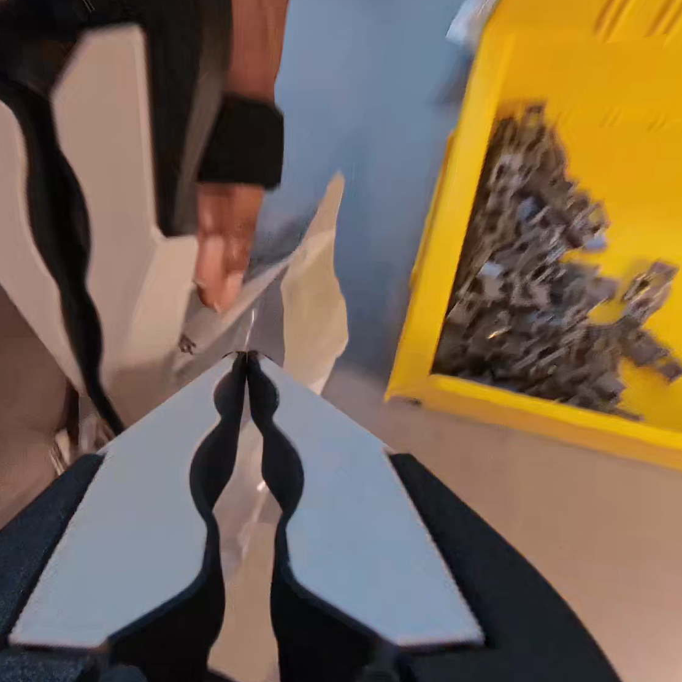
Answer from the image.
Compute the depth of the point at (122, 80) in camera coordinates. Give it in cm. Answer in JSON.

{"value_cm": 10.5}

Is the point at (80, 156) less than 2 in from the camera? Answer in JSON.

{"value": false}

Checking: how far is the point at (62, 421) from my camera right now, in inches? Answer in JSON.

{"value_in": 11.2}

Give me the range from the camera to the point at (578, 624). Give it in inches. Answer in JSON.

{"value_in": 2.7}

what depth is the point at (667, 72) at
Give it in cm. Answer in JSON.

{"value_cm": 30.2}

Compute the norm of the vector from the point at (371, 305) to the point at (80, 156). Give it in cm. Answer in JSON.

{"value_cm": 20.6}

